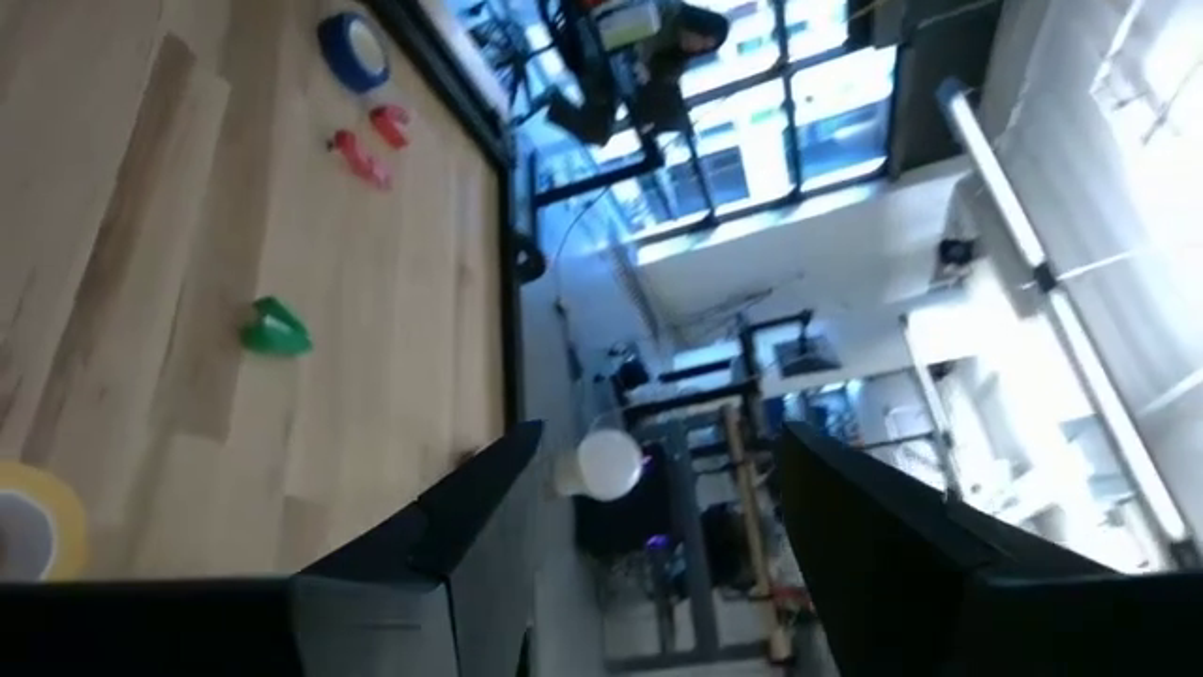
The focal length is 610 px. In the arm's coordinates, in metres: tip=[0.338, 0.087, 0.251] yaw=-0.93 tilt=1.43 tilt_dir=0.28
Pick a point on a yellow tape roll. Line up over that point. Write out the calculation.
Yellow tape roll: at (34, 495)
Spot straight below the gripper: left of the image
Gap right in the image ≈ 0.011 m
Gap up in the image ≈ 0.055 m
Image right, in the arm's axes = (cos(yaw), sin(yaw)) = (cos(-0.93), sin(-0.93)) = (0.598, -0.802)
Image up, in the arm's axes = (-sin(yaw), cos(yaw)) = (0.802, 0.598)
Move = gap right * image right + gap up * image up = 0.011 * (0.598, -0.802) + 0.055 * (0.802, 0.598) = (0.051, 0.024) m
Goal = tip + move = (0.338, 0.087) + (0.051, 0.024) = (0.389, 0.111) m
Length of the move = sqrt(0.051^2 + 0.024^2) = 0.056 m
Lined up to begin with (within 0.02 m)? 0.056 >= 0.02, so no
